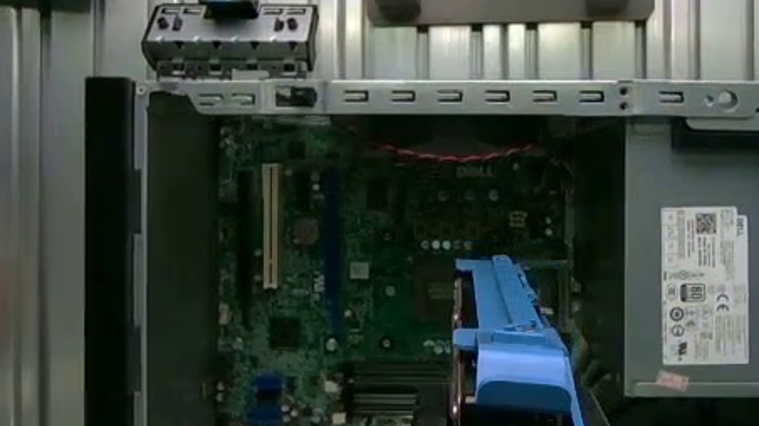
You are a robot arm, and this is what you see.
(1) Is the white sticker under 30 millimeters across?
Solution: No.
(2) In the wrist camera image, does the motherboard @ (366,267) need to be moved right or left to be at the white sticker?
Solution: right
